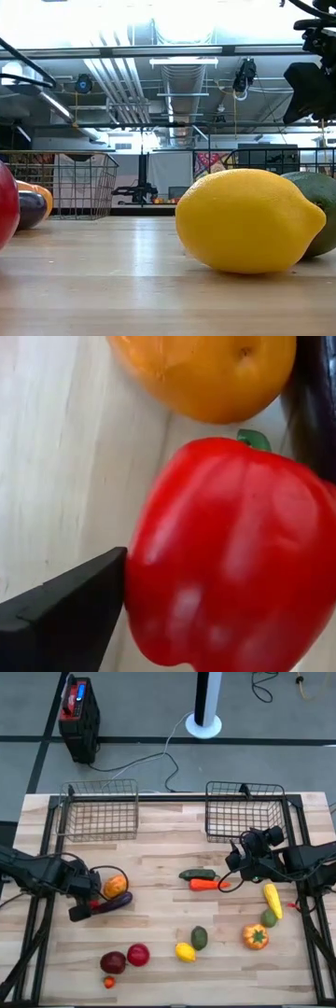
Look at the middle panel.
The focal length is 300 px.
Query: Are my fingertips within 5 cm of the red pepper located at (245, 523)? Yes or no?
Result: yes
